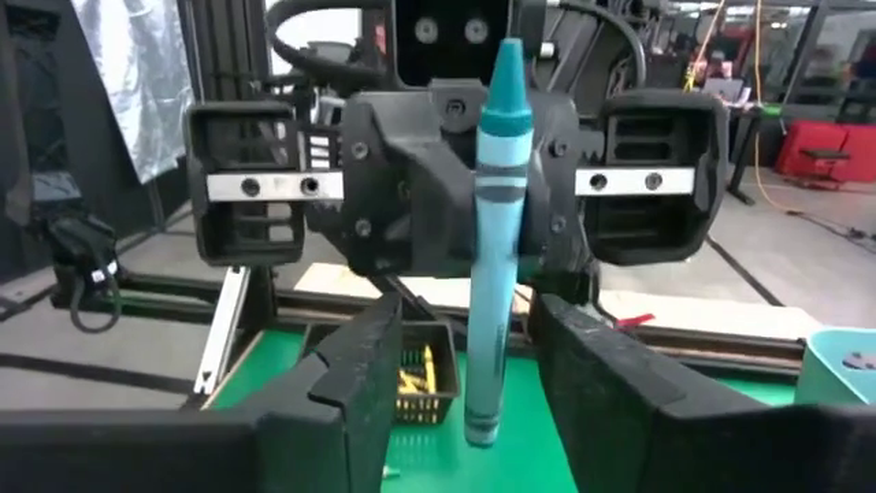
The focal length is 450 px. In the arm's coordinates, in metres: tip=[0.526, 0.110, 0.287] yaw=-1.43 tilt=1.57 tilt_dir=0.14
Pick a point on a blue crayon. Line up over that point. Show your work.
Blue crayon: at (507, 117)
Where the gripper would land: below the picture
Offset right in the picture ~ -0.001 m
Offset up in the picture ~ -0.022 m, after correcting for the viewing angle (in raw pixels, the point is above the landing spot)
Picture right, in the arm's axes = (cos(yaw), sin(yaw)) = (cos(-1.43), sin(-1.43)) = (0.140, -0.990)
Picture up, in the arm's axes = (-sin(yaw), cos(yaw)) = (0.990, 0.140)
Move = offset right * picture right + offset up * picture up = -0.001 * (0.140, -0.990) + (-0.022) * (0.990, 0.140) = (-0.022, -0.002) m
Goal = tip + move = (0.526, 0.110) + (-0.022, -0.002) = (0.504, 0.108) m
Distance to move = sqrt((-0.022)**2 + (-0.002)**2) = 0.022 m
Already lined up (within 0.02 m)? 0.022 >= 0.02, so no
